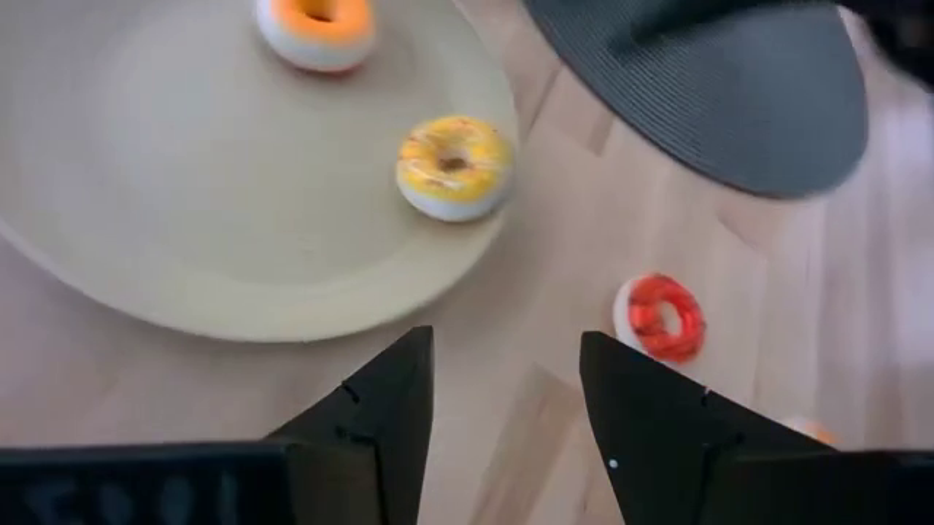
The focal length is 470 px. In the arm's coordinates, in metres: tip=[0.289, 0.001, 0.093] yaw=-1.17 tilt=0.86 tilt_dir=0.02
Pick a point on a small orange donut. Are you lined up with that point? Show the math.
Small orange donut: pixel (317, 22)
Going straight down, the gripper lands at: (407, 403)
Error right in the picture ~ -0.058 m
Error up in the picture ~ 0.148 m
Picture right, in the arm's axes = (cos(yaw), sin(yaw)) = (cos(-1.17), sin(-1.17)) = (0.390, -0.921)
Picture up, in the arm's axes = (-sin(yaw), cos(yaw)) = (0.921, 0.390)
Move = error right * picture right + error up * picture up = -0.058 * (0.390, -0.921) + 0.148 * (0.921, 0.390) = (0.114, 0.111) m
New position = tip + move = (0.289, 0.001) + (0.114, 0.111) = (0.403, 0.112) m
Distance to move = sqrt(0.114**2 + 0.111**2) = 0.159 m
Lined up (within 0.02 m)? 0.159 >= 0.02, so no
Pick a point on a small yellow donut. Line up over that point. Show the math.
Small yellow donut: pixel (454, 164)
Going straight down, the gripper lands at: (407, 403)
Error right in the picture ~ 0.007 m
Error up in the picture ~ 0.097 m
Picture right, in the arm's axes = (cos(yaw), sin(yaw)) = (cos(-1.17), sin(-1.17)) = (0.390, -0.921)
Picture up, in the arm's axes = (-sin(yaw), cos(yaw)) = (0.921, 0.390)
Move = error right * picture right + error up * picture up = 0.007 * (0.390, -0.921) + 0.097 * (0.921, 0.390) = (0.092, 0.031) m
New position = tip + move = (0.289, 0.001) + (0.092, 0.031) = (0.381, 0.032) m
Distance to move = sqrt(0.092**2 + 0.031**2) = 0.097 m
Lined up before the move (within 0.02 m)? 0.097 >= 0.02, so no
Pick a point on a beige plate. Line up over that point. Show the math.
Beige plate: pixel (175, 204)
Going straight down, the gripper lands at: (407, 403)
Error right in the picture ~ -0.093 m
Error up in the picture ~ 0.063 m
Picture right, in the arm's axes = (cos(yaw), sin(yaw)) = (cos(-1.17), sin(-1.17)) = (0.390, -0.921)
Picture up, in the arm's axes = (-sin(yaw), cos(yaw)) = (0.921, 0.390)
Move = error right * picture right + error up * picture up = -0.093 * (0.390, -0.921) + 0.063 * (0.921, 0.390) = (0.022, 0.110) m
New position = tip + move = (0.289, 0.001) + (0.022, 0.110) = (0.311, 0.111) m
Distance to move = sqrt(0.022**2 + 0.110**2) = 0.112 m
Lined up before the move (within 0.02 m)? 0.112 >= 0.02, so no
